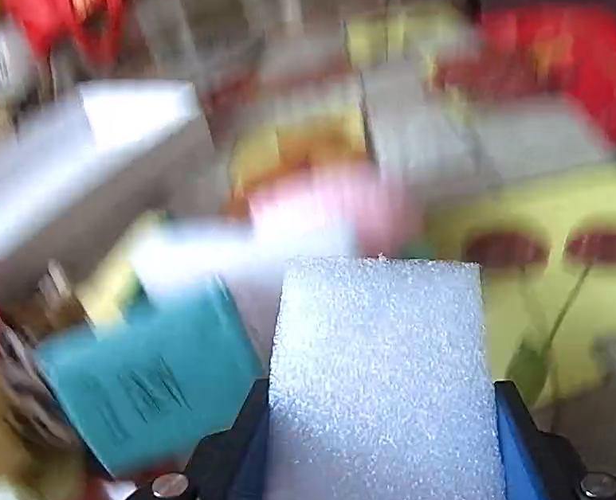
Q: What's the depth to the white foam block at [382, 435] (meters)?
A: roughly 0.100 meters
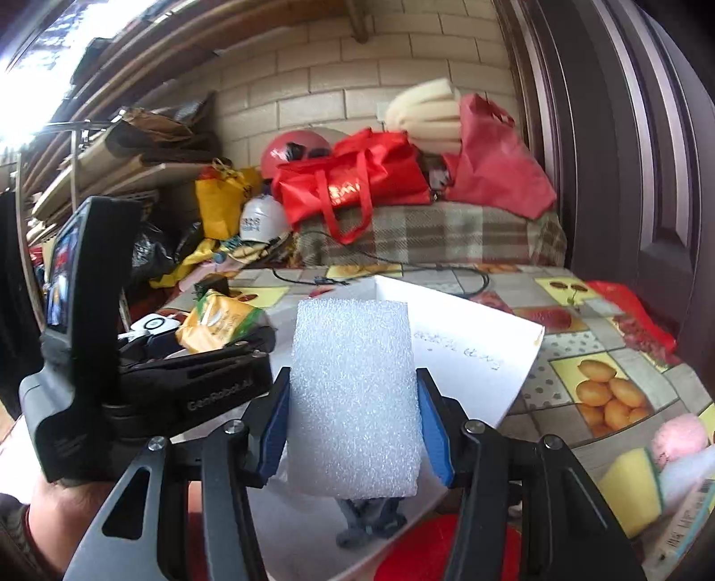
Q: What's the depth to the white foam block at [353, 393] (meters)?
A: roughly 0.105 meters
